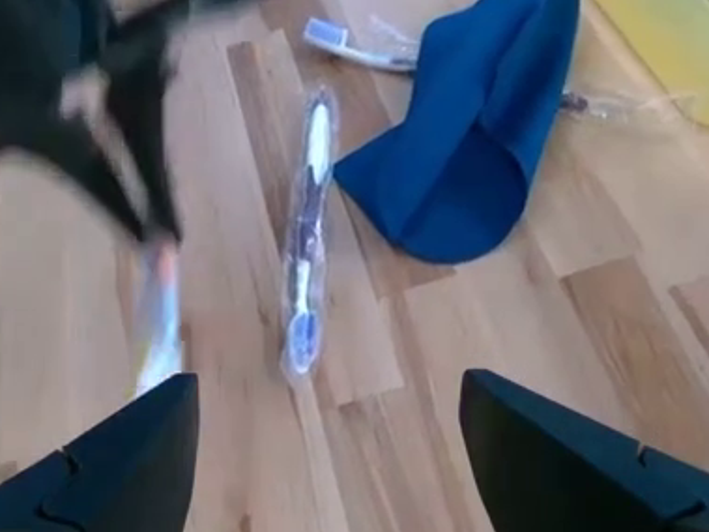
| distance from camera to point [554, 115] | 35 centimeters |
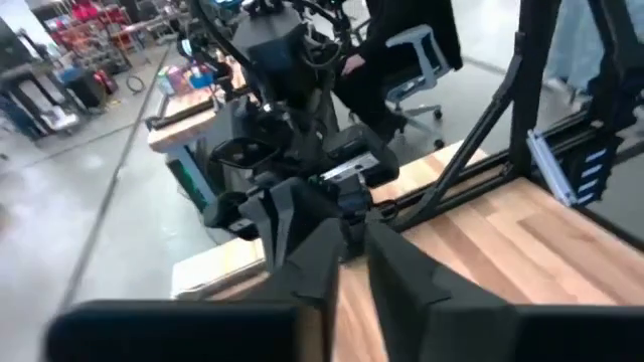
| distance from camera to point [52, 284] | 230 centimeters |
